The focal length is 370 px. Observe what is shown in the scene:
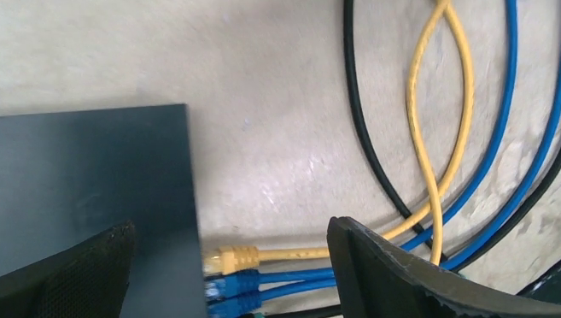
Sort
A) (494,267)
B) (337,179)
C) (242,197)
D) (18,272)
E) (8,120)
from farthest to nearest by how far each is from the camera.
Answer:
(494,267)
(337,179)
(242,197)
(8,120)
(18,272)

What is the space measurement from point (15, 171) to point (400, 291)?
15.2 cm

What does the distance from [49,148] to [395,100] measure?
205 mm

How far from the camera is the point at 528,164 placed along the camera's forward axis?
1.021 ft

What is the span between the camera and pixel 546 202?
0.328m

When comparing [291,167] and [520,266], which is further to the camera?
[520,266]

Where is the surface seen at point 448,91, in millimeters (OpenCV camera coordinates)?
(119, -48, 267)

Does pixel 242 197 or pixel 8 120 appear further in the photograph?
pixel 242 197

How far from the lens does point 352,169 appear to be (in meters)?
0.243

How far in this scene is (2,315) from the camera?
62 mm

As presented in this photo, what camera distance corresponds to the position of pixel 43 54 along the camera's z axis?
0.541 ft

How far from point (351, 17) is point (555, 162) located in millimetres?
230

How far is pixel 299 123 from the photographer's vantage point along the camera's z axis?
223 millimetres

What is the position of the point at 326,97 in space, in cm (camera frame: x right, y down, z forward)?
(2.8, -3.8, 22.8)

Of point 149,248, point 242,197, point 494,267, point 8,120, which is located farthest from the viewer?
point 494,267

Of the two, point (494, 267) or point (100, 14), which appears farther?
point (494, 267)

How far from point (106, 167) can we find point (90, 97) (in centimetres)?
4.0

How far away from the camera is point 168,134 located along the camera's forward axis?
17.0 centimetres

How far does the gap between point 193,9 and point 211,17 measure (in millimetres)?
10

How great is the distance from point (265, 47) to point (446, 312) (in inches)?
6.80

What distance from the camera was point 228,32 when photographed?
19.9cm

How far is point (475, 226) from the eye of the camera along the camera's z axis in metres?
0.297

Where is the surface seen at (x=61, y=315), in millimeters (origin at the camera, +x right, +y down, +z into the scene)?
(-52, 37, 82)
